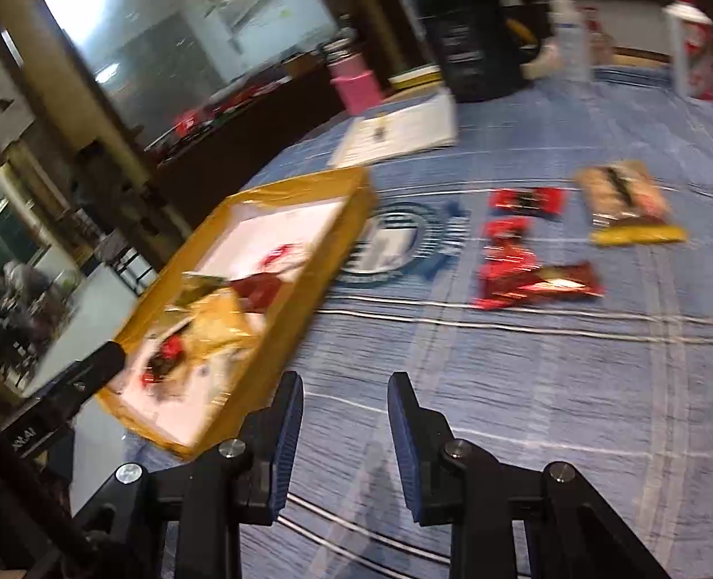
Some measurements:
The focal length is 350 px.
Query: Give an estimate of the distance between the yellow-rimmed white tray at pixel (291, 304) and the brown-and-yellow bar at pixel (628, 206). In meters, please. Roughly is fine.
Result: 0.26 meters
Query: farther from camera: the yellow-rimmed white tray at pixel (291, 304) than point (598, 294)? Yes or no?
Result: yes
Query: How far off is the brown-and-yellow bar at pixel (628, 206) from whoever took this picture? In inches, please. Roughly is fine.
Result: 8 inches
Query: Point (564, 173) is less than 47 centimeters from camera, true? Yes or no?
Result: yes
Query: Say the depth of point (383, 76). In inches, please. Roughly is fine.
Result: 60 inches
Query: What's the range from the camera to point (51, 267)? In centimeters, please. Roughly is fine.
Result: 359 centimeters
